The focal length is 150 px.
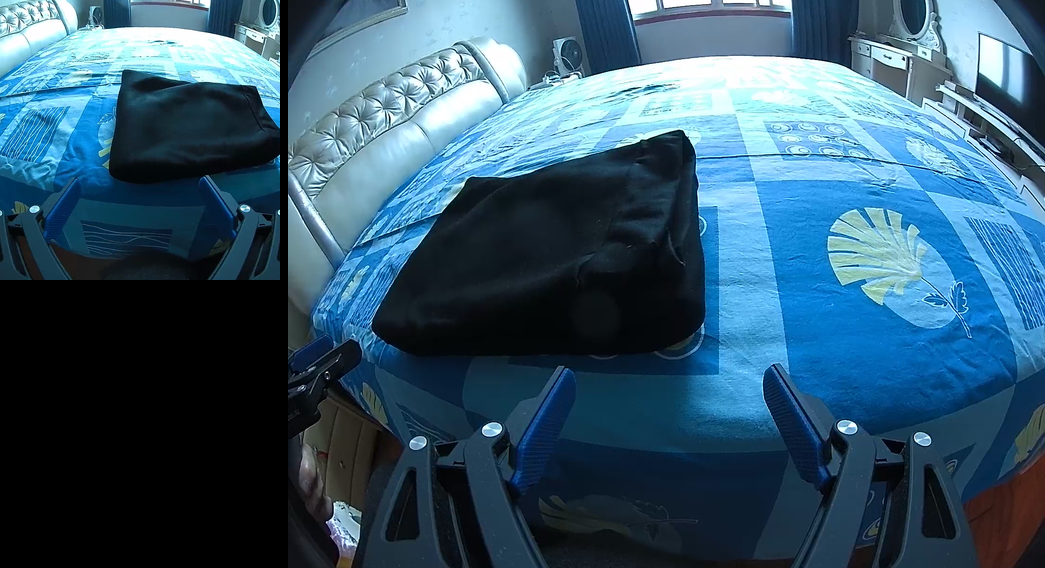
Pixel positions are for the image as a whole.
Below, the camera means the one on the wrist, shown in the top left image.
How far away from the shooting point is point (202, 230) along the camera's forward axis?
18.3 centimetres

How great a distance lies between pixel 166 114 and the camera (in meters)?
0.215

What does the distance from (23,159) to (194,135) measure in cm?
29.2

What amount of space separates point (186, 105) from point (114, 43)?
727mm

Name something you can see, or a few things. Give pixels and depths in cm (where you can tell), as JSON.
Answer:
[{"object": "oval mirror", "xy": [269, 12]}, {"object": "black pants", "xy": [191, 130], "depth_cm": 19.6}]

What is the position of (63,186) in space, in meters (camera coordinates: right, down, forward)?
(-0.112, 0.068, 0.193)

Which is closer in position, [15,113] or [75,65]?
[15,113]

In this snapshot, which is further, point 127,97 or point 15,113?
point 15,113

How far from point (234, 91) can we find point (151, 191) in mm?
248

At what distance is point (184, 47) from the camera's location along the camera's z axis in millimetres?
642

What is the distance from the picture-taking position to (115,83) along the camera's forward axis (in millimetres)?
374

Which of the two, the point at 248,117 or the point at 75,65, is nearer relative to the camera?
the point at 248,117

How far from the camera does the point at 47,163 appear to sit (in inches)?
8.39

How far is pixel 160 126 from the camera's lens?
19.9 centimetres

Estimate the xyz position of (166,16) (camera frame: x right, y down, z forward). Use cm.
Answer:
(49.8, -236.5, 211.8)

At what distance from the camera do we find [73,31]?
1203 millimetres

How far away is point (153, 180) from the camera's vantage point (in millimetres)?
169

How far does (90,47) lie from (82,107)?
0.605m
